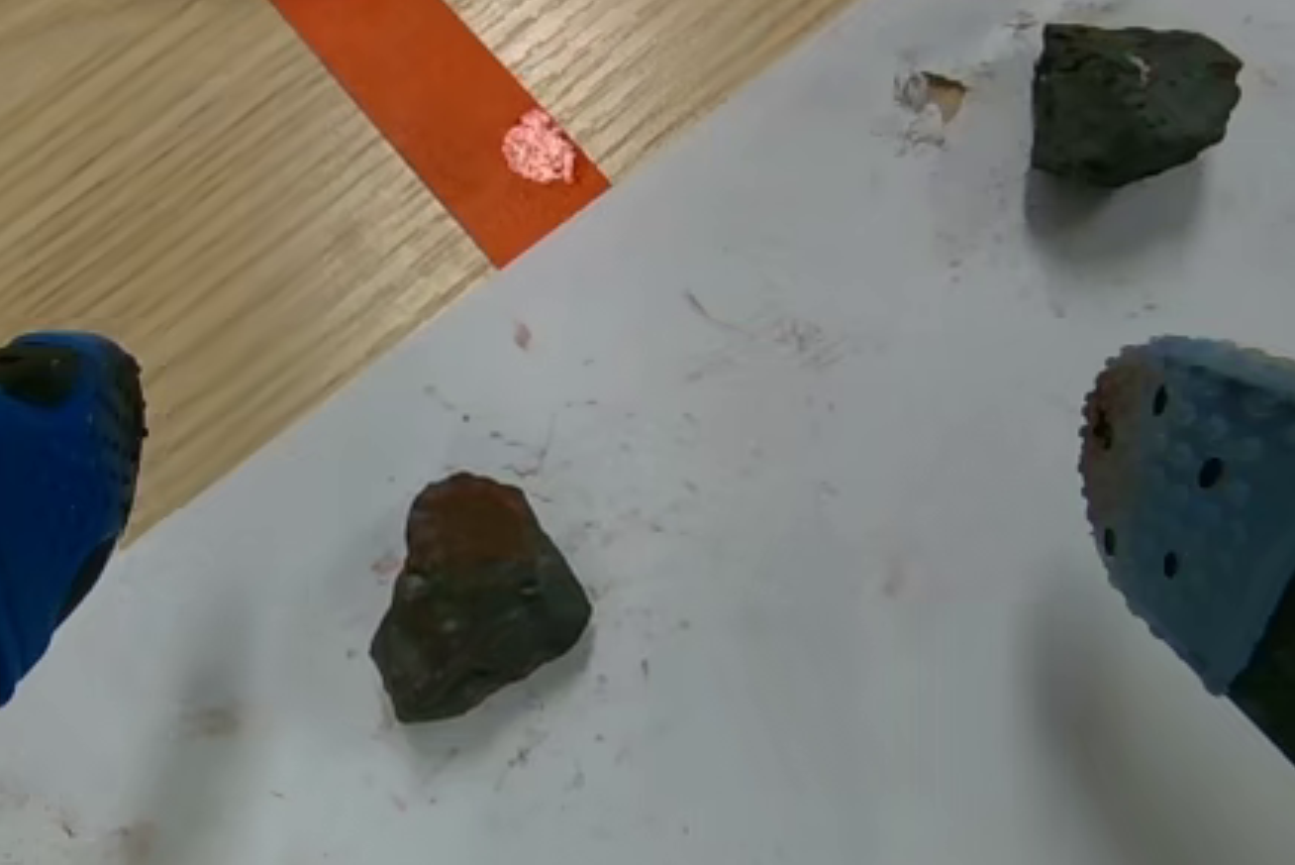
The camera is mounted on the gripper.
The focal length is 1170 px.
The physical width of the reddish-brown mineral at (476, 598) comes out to 23 mm.
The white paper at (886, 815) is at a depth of 135 mm.
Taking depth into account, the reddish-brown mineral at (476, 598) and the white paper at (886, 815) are 55 mm apart.
